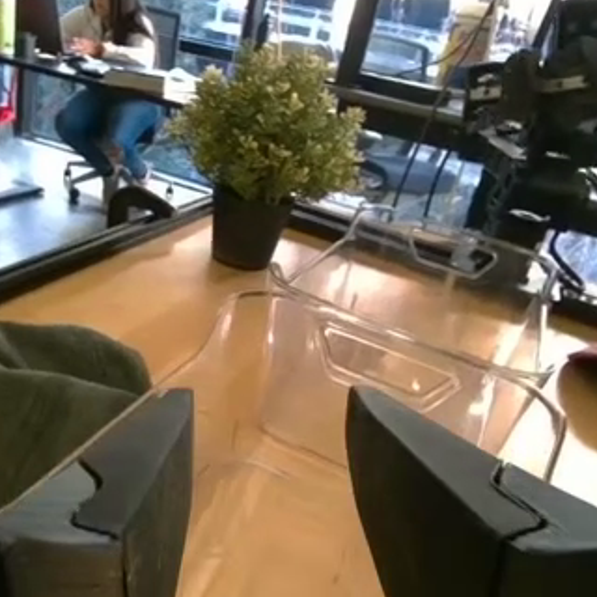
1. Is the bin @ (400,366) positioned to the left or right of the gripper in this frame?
right
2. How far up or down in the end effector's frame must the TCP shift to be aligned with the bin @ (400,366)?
down 3.3 inches
